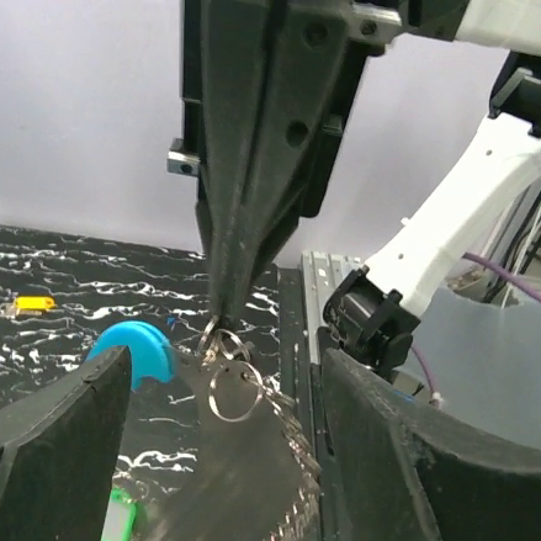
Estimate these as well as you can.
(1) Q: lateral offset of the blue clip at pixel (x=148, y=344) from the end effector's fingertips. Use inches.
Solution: To be in line with the blue clip at pixel (x=148, y=344), the fingertips should slide 1.3 inches left.
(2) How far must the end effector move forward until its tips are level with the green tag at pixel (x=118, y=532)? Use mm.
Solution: The green tag at pixel (x=118, y=532) lies ahead of the gripper tips, along the gripper axis, by 23 millimetres.
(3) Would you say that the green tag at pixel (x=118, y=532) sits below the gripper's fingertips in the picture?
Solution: Yes.
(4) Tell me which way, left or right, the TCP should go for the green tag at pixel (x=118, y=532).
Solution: In the photo, the green tag at pixel (x=118, y=532) is found to the left of the gripper.
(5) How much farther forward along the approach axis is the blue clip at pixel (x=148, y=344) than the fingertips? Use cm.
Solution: The along-axis distance from the fingertips to the blue clip at pixel (x=148, y=344) works out to 3.0 centimetres.
